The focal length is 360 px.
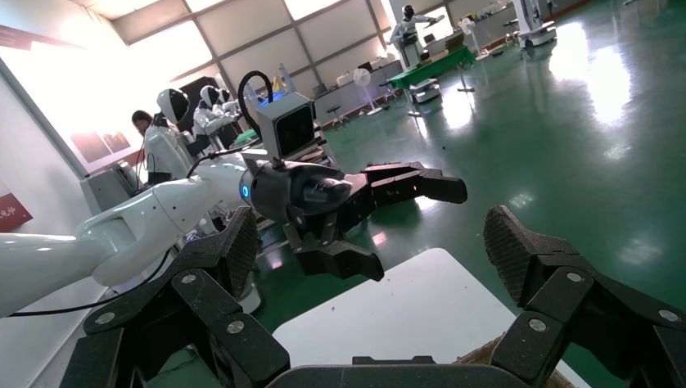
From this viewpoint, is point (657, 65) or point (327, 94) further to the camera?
point (327, 94)

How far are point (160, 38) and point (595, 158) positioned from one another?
296.80 inches

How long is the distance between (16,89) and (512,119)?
5.117m

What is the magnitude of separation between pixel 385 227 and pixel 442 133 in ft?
6.631

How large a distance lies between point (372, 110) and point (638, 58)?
4.616 meters

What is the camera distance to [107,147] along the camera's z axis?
4492 millimetres

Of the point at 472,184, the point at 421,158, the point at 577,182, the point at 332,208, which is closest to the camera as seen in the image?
the point at 332,208

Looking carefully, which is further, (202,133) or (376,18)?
(376,18)

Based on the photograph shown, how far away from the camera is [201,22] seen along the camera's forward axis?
23.406 feet

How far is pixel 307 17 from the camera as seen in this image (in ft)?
24.936

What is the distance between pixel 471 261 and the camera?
2.198m

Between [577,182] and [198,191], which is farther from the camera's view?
[577,182]

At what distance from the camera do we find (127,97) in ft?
19.294

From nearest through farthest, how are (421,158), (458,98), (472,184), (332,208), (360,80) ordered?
(332,208)
(472,184)
(421,158)
(458,98)
(360,80)

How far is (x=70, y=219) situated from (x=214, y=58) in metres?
4.984

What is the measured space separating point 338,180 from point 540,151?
3.215 meters

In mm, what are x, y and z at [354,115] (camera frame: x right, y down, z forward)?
(270, -1760, 8064)

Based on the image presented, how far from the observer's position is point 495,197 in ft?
8.912

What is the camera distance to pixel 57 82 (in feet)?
13.609

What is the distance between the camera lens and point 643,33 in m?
4.586

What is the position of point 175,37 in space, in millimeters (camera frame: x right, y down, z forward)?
(-3312, -3105, 7071)

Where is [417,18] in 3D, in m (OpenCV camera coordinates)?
(1.355, -3.208, 6.509)

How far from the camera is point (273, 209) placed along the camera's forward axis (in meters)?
0.394
